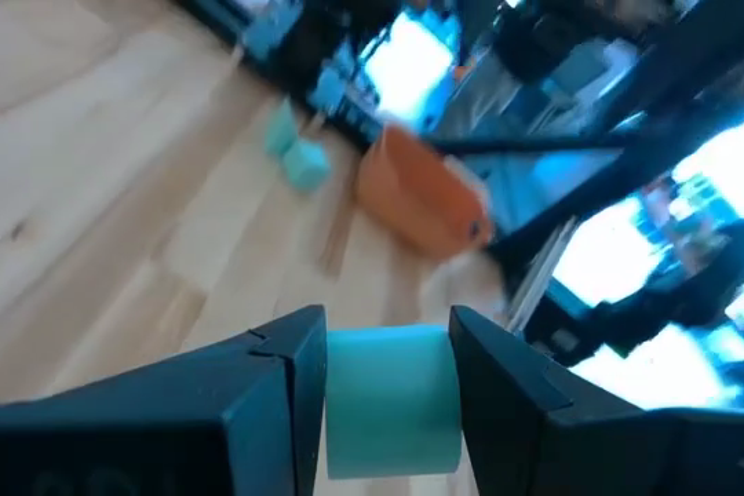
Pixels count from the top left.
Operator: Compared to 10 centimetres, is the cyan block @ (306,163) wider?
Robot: No
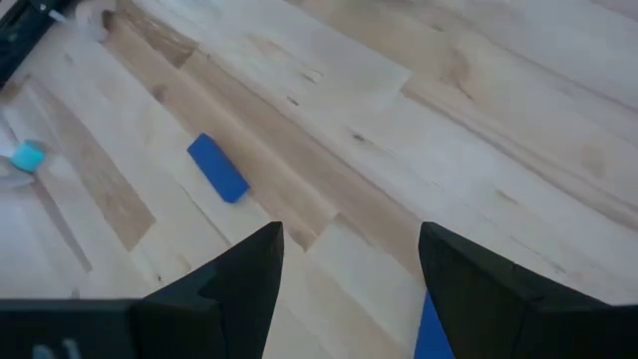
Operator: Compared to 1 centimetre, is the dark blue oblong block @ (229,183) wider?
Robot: Yes
